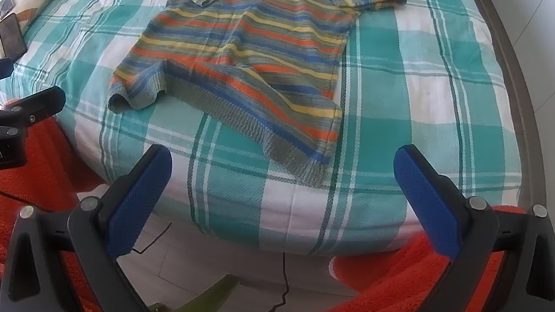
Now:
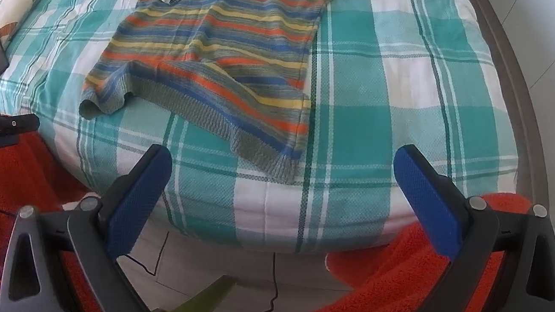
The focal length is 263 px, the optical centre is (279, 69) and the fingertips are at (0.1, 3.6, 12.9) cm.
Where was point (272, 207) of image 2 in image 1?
[298, 208]
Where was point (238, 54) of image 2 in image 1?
[272, 62]
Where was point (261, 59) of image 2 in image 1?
[294, 68]
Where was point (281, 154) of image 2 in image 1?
[311, 158]
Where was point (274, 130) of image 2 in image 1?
[305, 137]
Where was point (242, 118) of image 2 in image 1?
[276, 123]
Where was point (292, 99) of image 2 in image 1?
[324, 108]
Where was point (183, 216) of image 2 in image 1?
[206, 214]
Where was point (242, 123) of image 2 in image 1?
[277, 128]
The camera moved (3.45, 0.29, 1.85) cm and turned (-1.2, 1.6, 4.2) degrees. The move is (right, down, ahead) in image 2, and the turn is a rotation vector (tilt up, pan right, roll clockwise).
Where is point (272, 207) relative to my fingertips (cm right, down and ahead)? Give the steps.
Match in image 1: (298, 208)
Lens distortion: too large to triangulate
Estimated depth ≈ 26.5 cm
Right of the camera ≈ -0.8 cm
Down from the camera ≈ 15.4 cm
Offset = (right, down, depth) − fingertips = (-0.8, 15.4, 26.5) − (0.1, 3.6, 12.9) = (-0.9, 11.8, 13.6) cm
Would the fingertips close on that exact spot? no
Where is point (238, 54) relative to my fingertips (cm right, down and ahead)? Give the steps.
Match in image 1: (272, 62)
Lens distortion: small
Without the rotation = (272, 62) rotated by (1.2, -1.6, -4.2) degrees = (264, 57)
Parallax in x = 264 − 238 = 26 px
Pixels from centre = 264 − 279 = -15 px
Depth = (focal length × move right − pixels from centre × move ahead) / parallax = (263 × 3.45 − (-15) × 1.85) / 26 = (907.35 − (-27.75)) / 26 = 935.1 / 26 = 36.0 cm
Right of the camera = (x − centre x) × depth / focal length = (238 − 279) × 36.0 / 263 = -5.6 cm
Down from the camera = (y − centre y) × depth / focal length = (54 − 69) × 36.0 / 263 = -2.1 cm
Offset = (right, down, depth) − fingertips = (-5.6, -2.1, 36.0) − (0.1, 3.6, 12.9) = (-5.7, -5.7, 23.1) cm
Would the fingertips close on that exact spot? no
